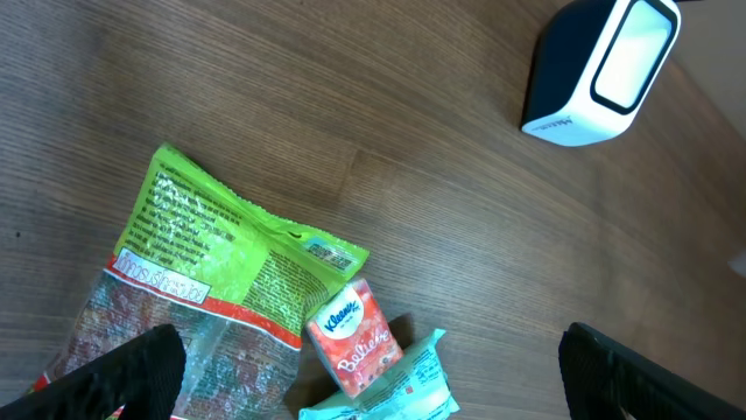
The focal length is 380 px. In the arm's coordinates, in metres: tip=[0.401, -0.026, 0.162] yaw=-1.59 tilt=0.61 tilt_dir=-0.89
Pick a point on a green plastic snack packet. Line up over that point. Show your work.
Green plastic snack packet: at (222, 270)
Where the gripper would land: (260, 252)
Offset right in the picture ≈ -0.020 m
Offset up in the picture ≈ -0.009 m
Picture right, in the arm's axes = (cos(yaw), sin(yaw)) = (cos(-1.59), sin(-1.59)) = (-0.019, -1.000)
Picture up, in the arm's axes = (-sin(yaw), cos(yaw)) = (1.000, -0.019)
Move = offset right · picture right + offset up · picture up = -0.020 · (-0.019, -1.000) + (-0.009) · (1.000, -0.019) = (-0.009, 0.020) m
New position = tip + move = (0.401, -0.026) + (-0.009, 0.020) = (0.392, -0.006) m
Distance to move = √((-0.009)² + 0.020²) = 0.022 m
Lined up to begin with (within 0.02 m)? 0.022 ≥ 0.02, so no
